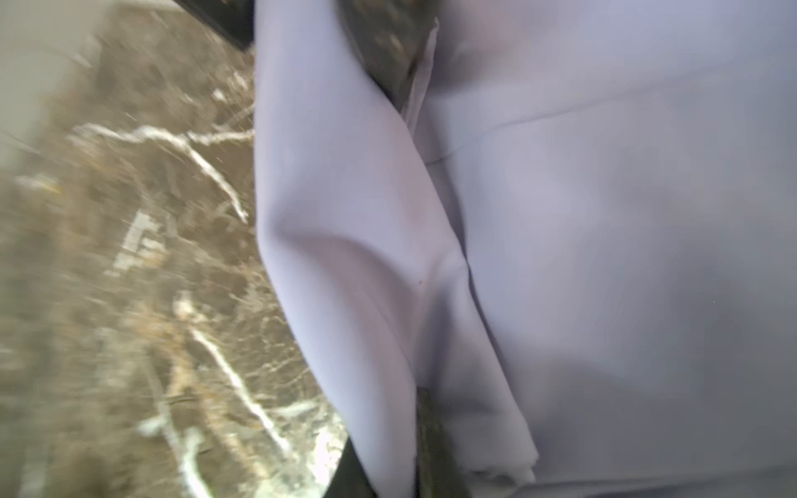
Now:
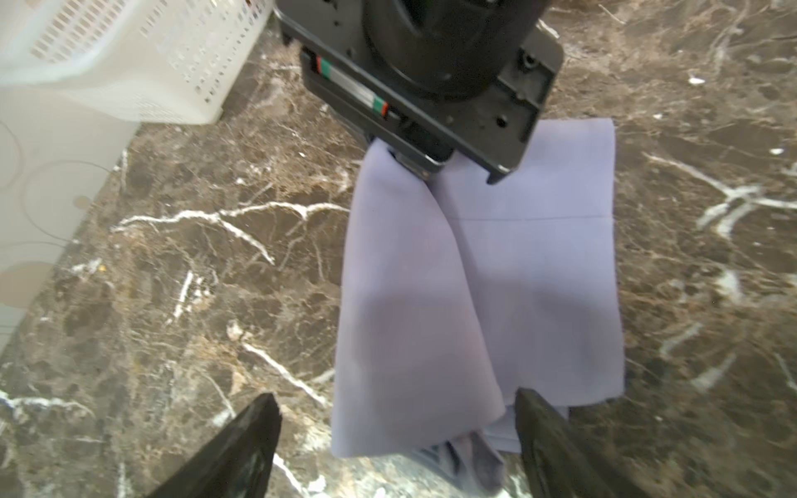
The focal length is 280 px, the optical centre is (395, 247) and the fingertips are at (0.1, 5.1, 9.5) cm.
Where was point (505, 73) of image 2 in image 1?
out of view
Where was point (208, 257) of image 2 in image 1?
[165, 196]
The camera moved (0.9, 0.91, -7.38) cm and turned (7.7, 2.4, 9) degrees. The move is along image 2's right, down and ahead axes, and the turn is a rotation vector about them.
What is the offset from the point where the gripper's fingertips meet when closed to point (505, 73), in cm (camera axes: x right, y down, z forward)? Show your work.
In image 1: out of view, so can't triangulate
Depth by eye ~ 11.2 cm
Right of the camera ~ 4.4 cm
Down from the camera ~ -6.5 cm
Offset = (right, down, depth) - fingertips = (4.4, -6.5, 11.2) - (0.1, 5.1, 9.5) = (4.3, -11.6, 1.7) cm
Between the fingers? no
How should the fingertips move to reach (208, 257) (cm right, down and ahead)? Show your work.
In image 1: (165, 196)
Lens distortion: small
Corrected for the turn = (165, 196) rotated by (-7.7, -2.4, -9) degrees = (144, 271)
Shift in x = 144 - 208 = -64 px
Pixels from centre = 144 - 395 = -251 px
Depth = (focal length * move right - pixels from centre * move ahead) / shift = (280 * 0.9 - (-251) * (-7.38)) / (-64) = (252 - 1852.38) / (-64) = -1600.38 / (-64) = 25.0 cm
Right of the camera = (x - centre x) * depth / focal length = (208 - 395) * 25.0 / 280 = -16.7 cm
Down from the camera = (y - centre y) * depth / focal length = (257 - 247) * 25.0 / 280 = 0.9 cm
Offset = (right, down, depth) - fingertips = (-16.7, 0.9, 25.0) - (0.1, 5.1, 9.5) = (-16.8, -4.2, 15.5) cm
Between the fingers? no
